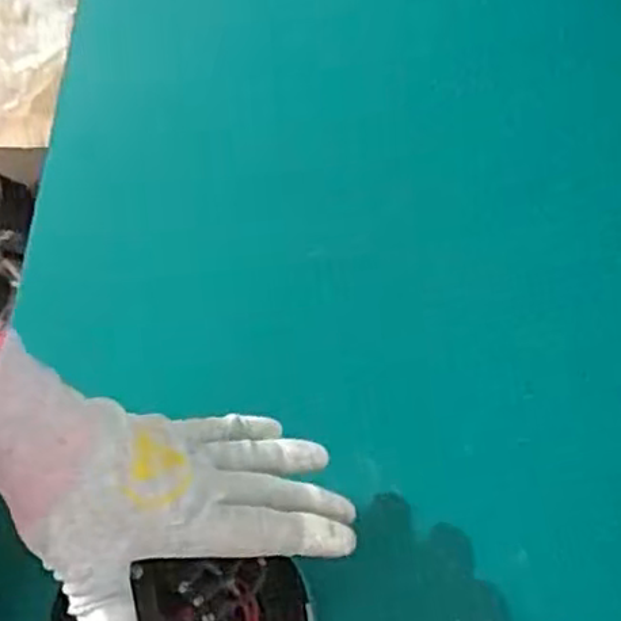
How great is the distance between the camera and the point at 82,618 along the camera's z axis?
32.6cm

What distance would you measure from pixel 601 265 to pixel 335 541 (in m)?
0.388

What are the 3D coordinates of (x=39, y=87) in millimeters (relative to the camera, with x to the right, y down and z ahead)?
(-329, -269, 1089)

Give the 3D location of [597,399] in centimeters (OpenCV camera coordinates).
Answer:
(22.4, 6.9, 63.5)

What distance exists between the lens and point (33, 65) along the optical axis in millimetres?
1067

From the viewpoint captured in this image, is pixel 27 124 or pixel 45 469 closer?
pixel 45 469

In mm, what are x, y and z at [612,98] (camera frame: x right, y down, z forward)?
(213, -148, 596)

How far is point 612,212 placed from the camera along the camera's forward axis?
63.2 centimetres

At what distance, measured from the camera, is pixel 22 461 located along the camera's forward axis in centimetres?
30.3

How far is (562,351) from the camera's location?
66.0 centimetres

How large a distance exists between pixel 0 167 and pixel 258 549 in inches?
42.03

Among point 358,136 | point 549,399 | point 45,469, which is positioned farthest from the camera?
point 358,136

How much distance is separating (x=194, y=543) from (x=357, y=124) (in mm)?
580

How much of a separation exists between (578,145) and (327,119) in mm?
287

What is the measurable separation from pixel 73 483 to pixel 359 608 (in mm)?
428

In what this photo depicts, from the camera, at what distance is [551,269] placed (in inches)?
26.76

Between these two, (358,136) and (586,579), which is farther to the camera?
(358,136)

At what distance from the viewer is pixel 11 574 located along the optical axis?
451 mm

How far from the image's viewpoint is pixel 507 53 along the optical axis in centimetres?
69.2

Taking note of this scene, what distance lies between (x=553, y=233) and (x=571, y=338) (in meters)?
0.086

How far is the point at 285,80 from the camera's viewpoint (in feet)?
2.761

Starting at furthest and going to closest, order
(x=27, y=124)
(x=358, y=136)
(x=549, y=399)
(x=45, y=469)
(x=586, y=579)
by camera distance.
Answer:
1. (x=27, y=124)
2. (x=358, y=136)
3. (x=549, y=399)
4. (x=586, y=579)
5. (x=45, y=469)

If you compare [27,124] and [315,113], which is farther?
[27,124]
